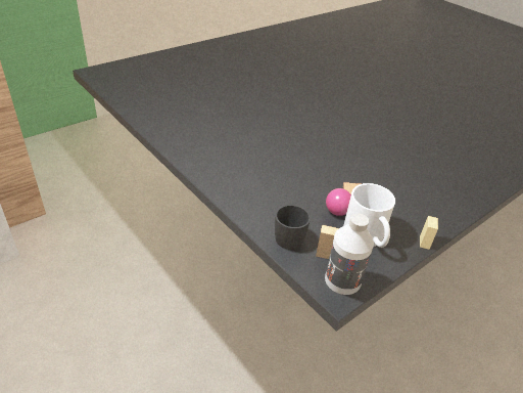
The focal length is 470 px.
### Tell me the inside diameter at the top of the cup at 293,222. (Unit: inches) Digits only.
2.4

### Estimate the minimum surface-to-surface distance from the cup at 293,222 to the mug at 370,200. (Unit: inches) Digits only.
3.2

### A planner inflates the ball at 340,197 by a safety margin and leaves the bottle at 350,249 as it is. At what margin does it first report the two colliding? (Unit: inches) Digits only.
5.0

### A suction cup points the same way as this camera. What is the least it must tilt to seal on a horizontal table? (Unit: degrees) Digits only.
50

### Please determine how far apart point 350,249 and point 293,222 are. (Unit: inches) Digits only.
7.6

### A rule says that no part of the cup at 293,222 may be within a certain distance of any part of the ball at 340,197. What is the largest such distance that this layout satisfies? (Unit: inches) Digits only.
3.1

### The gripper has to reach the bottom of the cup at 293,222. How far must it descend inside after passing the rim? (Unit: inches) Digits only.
2.1

